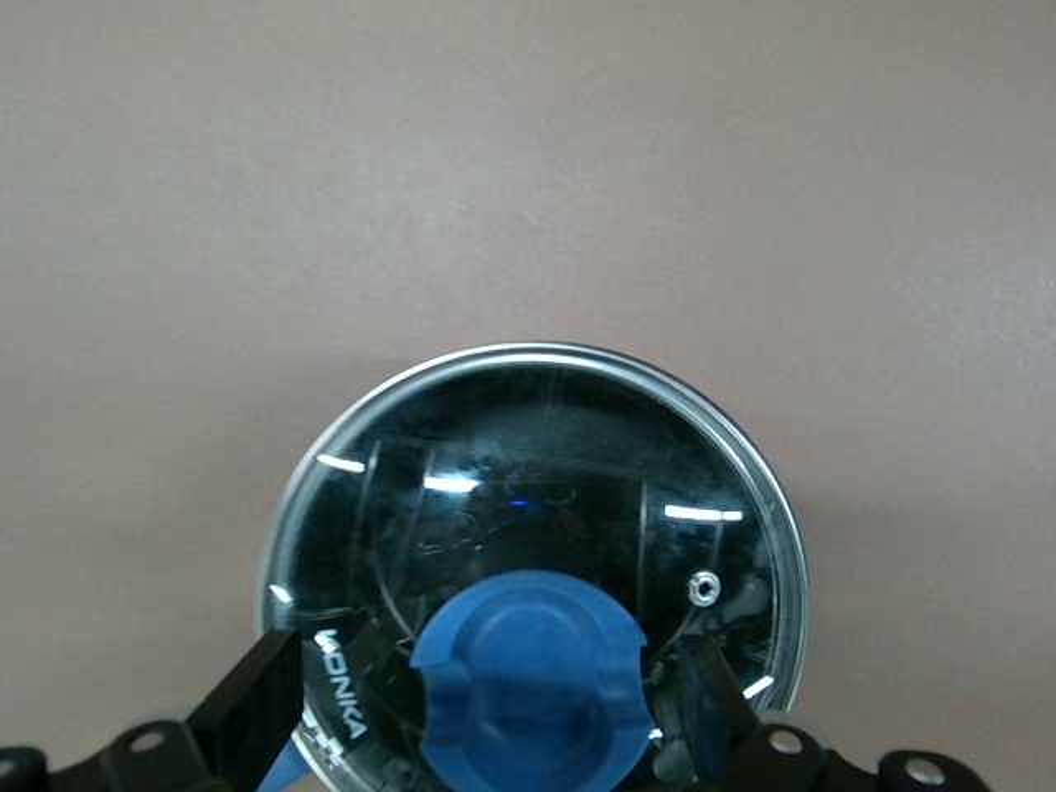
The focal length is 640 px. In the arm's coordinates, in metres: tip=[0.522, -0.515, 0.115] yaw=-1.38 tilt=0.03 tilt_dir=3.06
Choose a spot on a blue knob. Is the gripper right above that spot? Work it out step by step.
Blue knob: at (528, 683)
Spot straight below the gripper: (493, 644)
Error right in the image ≈ 0.010 m
Error up in the image ≈ -0.002 m
Image right, in the arm's axes = (cos(yaw), sin(yaw)) = (cos(-1.38), sin(-1.38)) = (0.190, -0.982)
Image up, in the arm's axes = (-sin(yaw), cos(yaw)) = (0.982, 0.190)
Move = error right · image right + error up · image up = 0.010 · (0.190, -0.982) + (-0.002) · (0.982, 0.190) = (0.000, -0.010) m
Goal = tip + move = (0.522, -0.515) + (0.000, -0.010) = (0.522, -0.525) m
Distance to move = √(0.000² + (-0.010)²) = 0.010 m
Lined up (within 0.02 m)? 0.010 < 0.02, so yes
